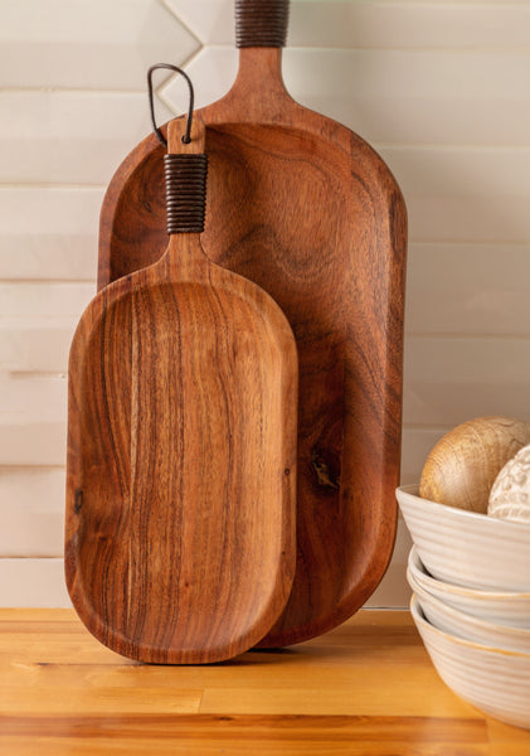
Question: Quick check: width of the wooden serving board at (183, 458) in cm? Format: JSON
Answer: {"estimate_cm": 15.7}

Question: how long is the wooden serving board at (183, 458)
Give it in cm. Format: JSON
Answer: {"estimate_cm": 37.7}

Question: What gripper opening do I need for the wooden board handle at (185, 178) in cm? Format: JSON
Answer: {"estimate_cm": 2.7}

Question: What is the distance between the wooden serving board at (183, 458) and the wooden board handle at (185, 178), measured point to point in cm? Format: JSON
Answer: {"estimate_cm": 19.5}

